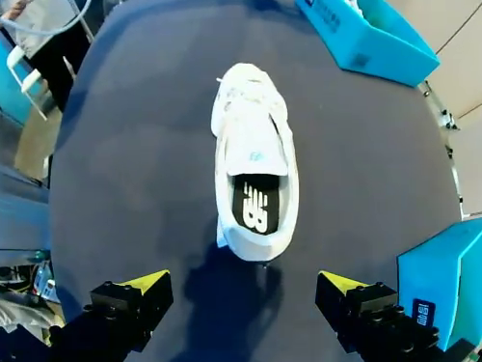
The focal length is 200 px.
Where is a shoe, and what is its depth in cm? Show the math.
Position in the image: (255, 170)
Edge pixels: (215, 164), (295, 160)
Apparent size = sqrt((295 - 215)^2 + (164 - 160)^2) = 80 px
True size: about 8.4 cm
Depth = focal length * true size / apparent size = 200 * 8.4 / 80 = 21.0 cm
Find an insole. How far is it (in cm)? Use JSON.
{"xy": [255, 204], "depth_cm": 24.7}
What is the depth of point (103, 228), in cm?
26.5
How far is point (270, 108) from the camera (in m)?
0.221
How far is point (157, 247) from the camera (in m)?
0.267
